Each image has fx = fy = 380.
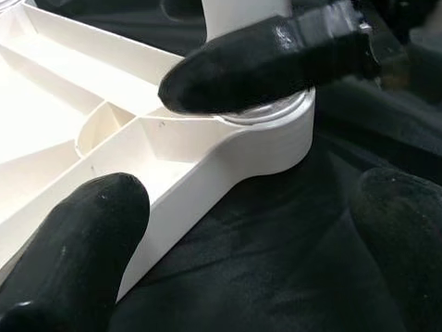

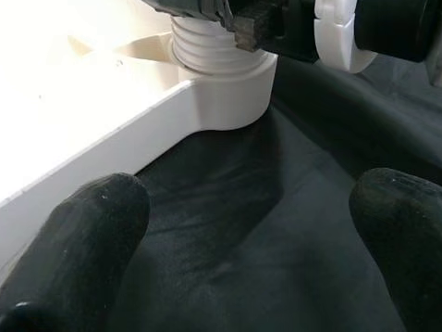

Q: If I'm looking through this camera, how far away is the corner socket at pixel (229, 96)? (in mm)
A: 176 millimeters
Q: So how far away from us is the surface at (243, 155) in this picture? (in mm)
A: 197 millimeters
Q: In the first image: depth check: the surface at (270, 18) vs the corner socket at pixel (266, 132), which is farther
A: the corner socket at pixel (266, 132)
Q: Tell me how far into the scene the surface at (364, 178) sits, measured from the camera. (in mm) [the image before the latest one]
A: 95 millimeters
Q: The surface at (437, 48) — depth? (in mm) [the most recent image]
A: 95 millimeters
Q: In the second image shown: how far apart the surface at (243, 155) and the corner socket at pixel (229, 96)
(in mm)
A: 35 millimeters
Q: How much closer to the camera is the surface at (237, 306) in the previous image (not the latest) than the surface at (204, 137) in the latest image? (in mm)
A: 53 millimeters
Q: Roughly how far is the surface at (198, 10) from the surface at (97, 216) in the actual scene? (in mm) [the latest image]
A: 72 millimeters
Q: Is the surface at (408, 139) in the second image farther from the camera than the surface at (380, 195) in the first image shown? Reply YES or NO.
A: YES
